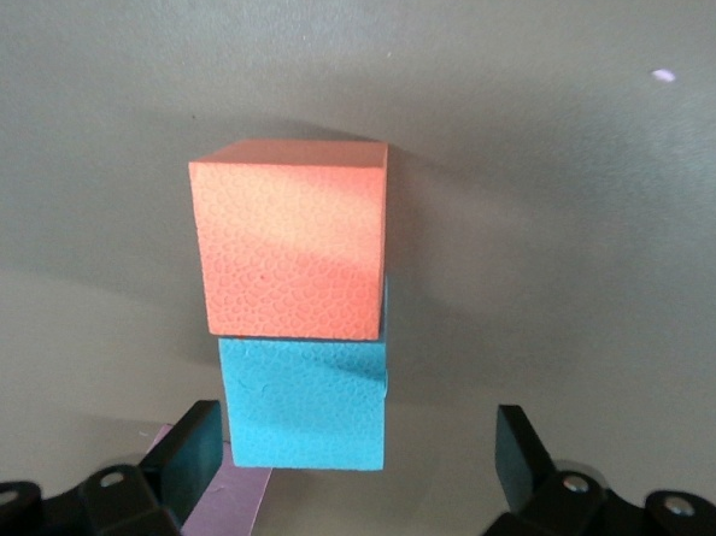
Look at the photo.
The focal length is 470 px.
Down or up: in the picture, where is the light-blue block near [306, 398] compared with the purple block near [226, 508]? up
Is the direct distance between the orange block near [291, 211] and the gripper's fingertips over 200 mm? no
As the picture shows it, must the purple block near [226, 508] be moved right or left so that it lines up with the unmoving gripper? right
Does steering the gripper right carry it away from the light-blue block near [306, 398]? yes
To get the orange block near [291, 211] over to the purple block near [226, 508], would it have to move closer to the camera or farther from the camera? farther
